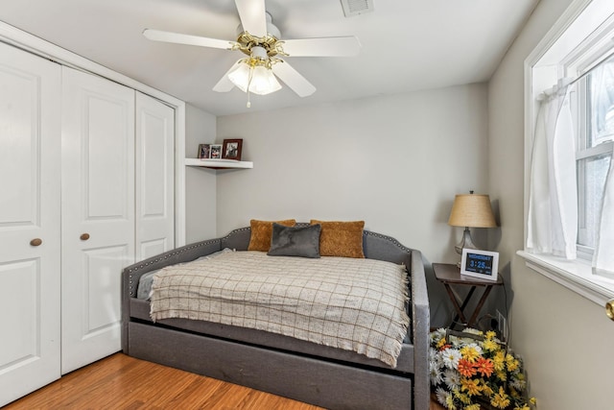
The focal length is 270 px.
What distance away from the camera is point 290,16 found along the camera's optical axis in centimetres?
151

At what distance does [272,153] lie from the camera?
311 cm

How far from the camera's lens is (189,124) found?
2953 millimetres

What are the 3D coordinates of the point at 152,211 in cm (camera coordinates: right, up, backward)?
(-143, -6, -251)

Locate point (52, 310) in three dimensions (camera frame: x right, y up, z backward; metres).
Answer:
(-1.69, -0.70, -1.80)

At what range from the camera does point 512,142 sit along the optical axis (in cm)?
182

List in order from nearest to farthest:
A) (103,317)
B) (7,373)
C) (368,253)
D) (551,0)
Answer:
1. (551,0)
2. (7,373)
3. (103,317)
4. (368,253)

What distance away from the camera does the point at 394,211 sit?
2656mm

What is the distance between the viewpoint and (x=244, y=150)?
3.23 meters

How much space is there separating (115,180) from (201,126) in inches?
48.7

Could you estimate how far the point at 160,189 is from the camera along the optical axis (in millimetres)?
2604

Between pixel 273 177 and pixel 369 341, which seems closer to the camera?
pixel 369 341

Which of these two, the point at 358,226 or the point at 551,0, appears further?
the point at 358,226

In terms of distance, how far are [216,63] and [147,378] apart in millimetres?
2284

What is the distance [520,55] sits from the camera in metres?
1.68

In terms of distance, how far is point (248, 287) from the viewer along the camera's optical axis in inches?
69.2

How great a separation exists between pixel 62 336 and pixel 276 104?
2628 mm

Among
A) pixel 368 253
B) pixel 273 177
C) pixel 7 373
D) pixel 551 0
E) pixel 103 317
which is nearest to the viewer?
pixel 551 0

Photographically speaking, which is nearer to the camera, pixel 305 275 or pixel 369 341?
pixel 369 341

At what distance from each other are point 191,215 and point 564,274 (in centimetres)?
298

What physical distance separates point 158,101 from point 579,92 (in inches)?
121

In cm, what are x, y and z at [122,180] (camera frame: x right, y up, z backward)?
(-152, 21, -223)

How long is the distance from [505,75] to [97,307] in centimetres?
345
